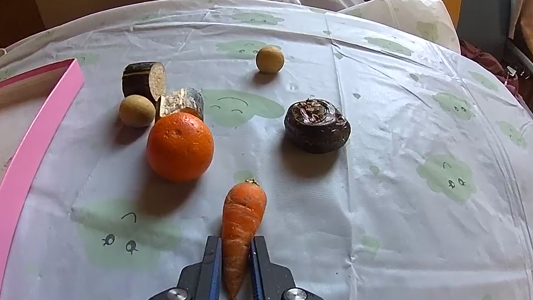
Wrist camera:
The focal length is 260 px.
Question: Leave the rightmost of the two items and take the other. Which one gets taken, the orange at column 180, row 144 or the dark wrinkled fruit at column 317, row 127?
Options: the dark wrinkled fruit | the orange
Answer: the orange

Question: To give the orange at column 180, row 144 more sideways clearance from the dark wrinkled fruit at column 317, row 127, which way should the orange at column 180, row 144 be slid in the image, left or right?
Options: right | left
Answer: left

